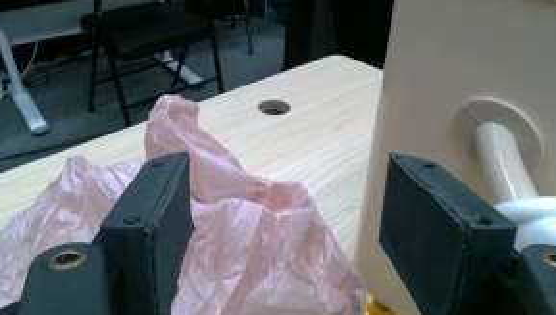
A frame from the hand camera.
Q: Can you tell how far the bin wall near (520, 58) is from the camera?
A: 6.1 in
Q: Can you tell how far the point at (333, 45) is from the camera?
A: 71.5 in
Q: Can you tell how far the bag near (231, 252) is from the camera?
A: 6.8 in
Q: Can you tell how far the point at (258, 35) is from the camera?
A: 102.7 in
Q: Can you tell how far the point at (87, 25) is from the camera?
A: 60.8 in
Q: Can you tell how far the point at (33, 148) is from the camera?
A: 61.8 in
